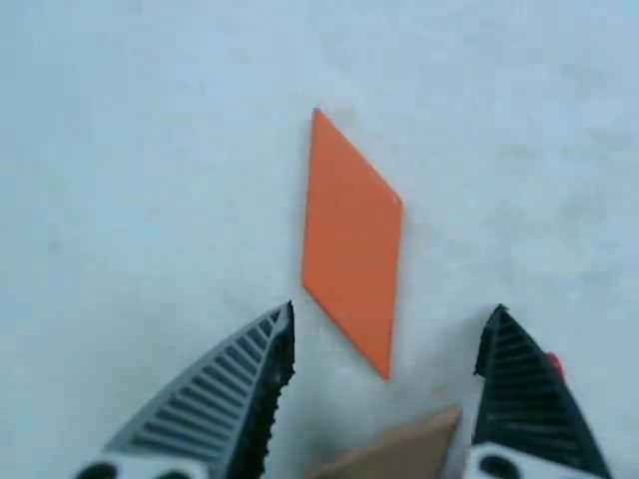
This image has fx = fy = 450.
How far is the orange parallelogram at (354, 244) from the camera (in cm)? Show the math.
Actual span ≈ 2.7 cm
Edges: (304, 241), (399, 247)
Span in the image = sqrt((399 - 304)^2 + (247 - 241)^2) = 95 px
Distance = focal length * actual span / span in the image = 450 * 2.7 / 95 = 12.8 cm
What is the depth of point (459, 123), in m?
0.12
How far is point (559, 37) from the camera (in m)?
0.12
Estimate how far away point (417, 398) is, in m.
0.12
